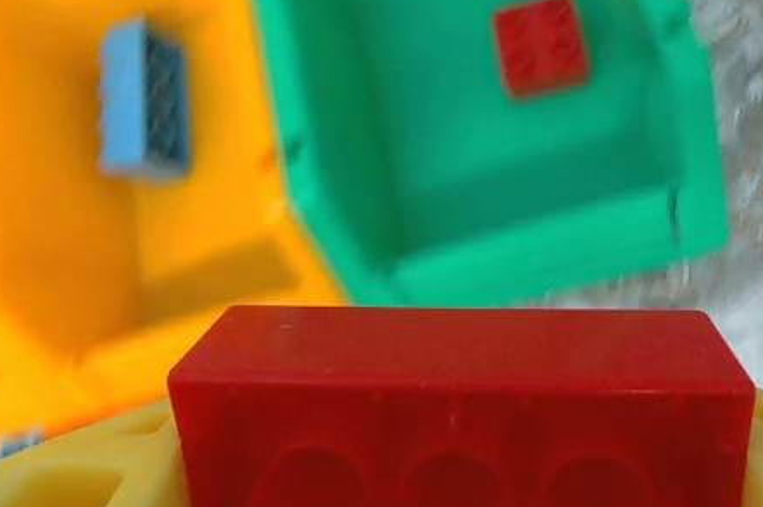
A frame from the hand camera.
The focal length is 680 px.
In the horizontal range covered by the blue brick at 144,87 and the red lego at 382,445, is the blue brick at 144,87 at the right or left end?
left
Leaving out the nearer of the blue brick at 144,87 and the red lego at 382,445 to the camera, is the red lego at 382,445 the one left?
no
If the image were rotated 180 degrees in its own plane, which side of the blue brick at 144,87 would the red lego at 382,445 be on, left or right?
left
